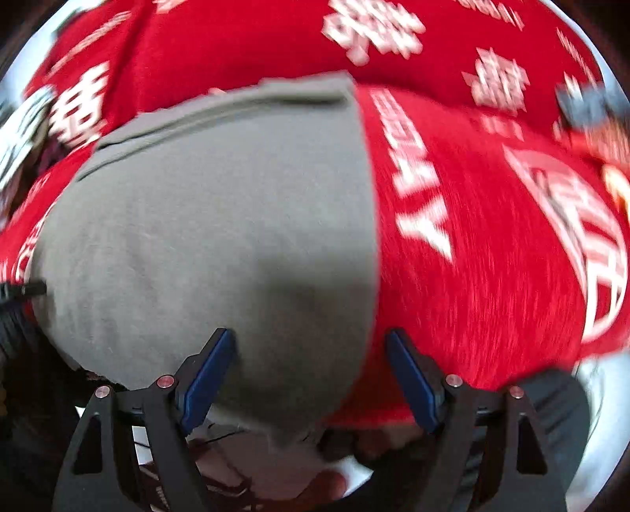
how far past the point at (434, 393) is the point at (335, 173), depth-wise
Report lengths in cm. Round it. Just the number. 8
Does the point at (241, 184) or the red cloth @ (473, 244) sit farther from the camera? point at (241, 184)
When you look at this picture and think about how far things are from the camera, which would you say is nearer, the point at (435, 230) or the point at (318, 424)? point at (318, 424)
is the point at (174, 444) behind the point at (455, 214) depth-wise
Write 1 for yes and 0 for no. 0
Calculate the distance from the red cloth @ (473, 244) to the point at (241, 184). Report lengths in cm. Round it. Just the number. 15
